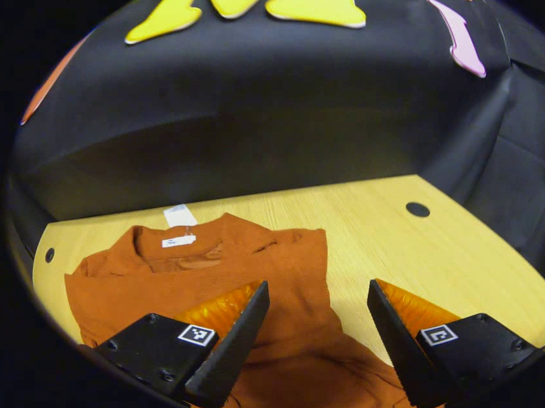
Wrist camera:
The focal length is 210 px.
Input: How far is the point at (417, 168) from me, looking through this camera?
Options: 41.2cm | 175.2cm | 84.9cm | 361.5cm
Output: 41.2cm
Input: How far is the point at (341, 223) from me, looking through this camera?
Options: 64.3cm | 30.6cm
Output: 30.6cm
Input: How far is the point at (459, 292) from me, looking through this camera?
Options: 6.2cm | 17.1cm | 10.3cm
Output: 17.1cm
